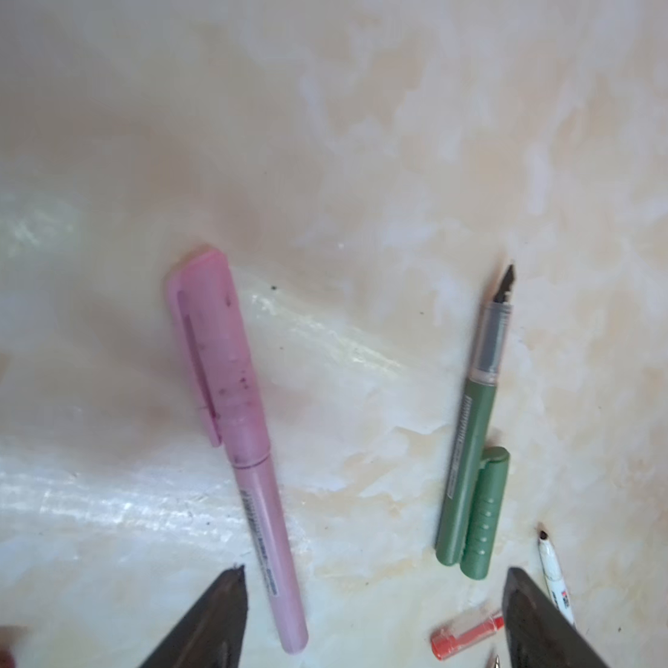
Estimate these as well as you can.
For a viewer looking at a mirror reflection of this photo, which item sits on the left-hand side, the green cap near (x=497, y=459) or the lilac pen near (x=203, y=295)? the green cap
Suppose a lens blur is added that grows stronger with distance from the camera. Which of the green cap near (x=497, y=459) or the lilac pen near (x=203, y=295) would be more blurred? the green cap
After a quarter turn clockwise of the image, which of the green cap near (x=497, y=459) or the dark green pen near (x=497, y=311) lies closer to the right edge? the dark green pen
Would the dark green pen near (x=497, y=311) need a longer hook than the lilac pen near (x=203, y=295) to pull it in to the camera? yes
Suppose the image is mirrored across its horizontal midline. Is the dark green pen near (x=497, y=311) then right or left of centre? right
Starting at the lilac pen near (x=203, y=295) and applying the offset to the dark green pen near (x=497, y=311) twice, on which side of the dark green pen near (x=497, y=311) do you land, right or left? right
